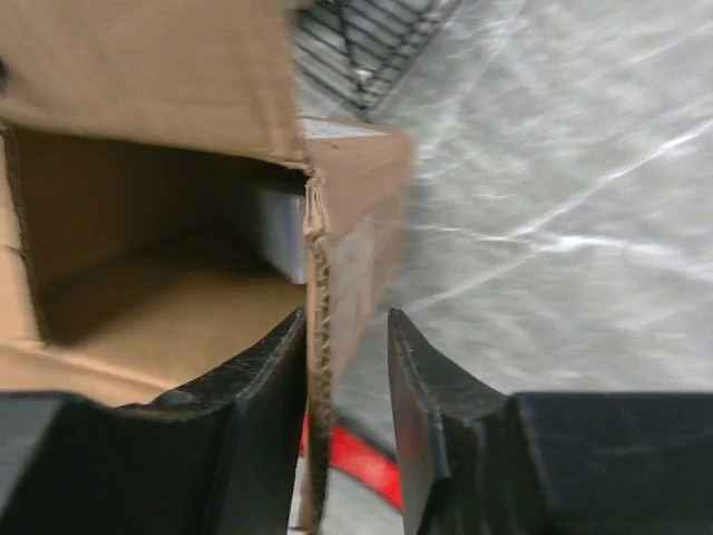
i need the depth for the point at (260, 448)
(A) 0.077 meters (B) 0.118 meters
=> A
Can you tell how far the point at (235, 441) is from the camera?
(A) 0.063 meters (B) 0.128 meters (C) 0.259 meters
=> A
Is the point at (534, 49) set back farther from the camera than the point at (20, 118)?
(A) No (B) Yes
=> B
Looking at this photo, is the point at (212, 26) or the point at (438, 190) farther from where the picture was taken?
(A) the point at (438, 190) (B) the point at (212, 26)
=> A
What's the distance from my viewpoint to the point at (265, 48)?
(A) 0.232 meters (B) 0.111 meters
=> B
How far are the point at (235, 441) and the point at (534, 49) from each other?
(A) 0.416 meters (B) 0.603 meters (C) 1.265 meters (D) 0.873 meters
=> A
